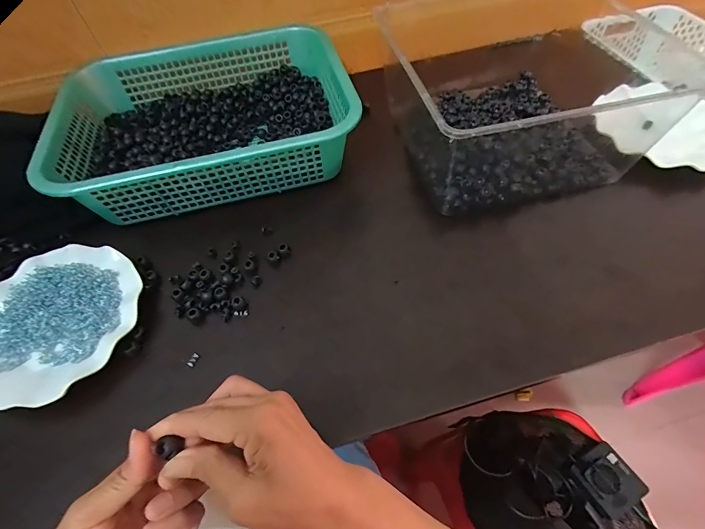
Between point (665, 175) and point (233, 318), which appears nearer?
point (233, 318)

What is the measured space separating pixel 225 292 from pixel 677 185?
23.45 inches

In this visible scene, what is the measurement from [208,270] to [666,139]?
2.140ft

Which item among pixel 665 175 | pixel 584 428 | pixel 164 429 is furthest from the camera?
pixel 584 428

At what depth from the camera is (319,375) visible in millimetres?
366

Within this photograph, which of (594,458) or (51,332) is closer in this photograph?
(51,332)

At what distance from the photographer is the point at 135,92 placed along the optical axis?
1.887 ft

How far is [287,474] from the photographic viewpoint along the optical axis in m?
0.22

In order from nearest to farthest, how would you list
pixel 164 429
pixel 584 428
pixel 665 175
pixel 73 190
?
pixel 164 429
pixel 73 190
pixel 665 175
pixel 584 428

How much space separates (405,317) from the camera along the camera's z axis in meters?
0.39

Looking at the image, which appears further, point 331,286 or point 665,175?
point 665,175

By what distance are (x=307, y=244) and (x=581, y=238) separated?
13.73 inches

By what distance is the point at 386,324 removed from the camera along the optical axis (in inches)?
15.46

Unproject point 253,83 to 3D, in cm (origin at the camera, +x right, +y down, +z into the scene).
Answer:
(-16.3, -29.8, 59.4)

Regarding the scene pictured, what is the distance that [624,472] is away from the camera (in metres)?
0.52

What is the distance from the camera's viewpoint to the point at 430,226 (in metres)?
0.47

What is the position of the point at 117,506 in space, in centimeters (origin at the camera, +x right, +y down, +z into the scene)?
(-14.6, 14.9, 22.3)

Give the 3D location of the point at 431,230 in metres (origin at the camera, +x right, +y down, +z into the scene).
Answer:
(0.103, -0.044, 0.469)

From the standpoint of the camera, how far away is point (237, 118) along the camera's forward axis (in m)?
0.57

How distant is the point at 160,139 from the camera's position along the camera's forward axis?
1.679 feet

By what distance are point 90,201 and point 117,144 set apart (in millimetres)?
158

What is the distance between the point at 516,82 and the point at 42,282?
2.357 ft

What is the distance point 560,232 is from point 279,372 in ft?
1.27
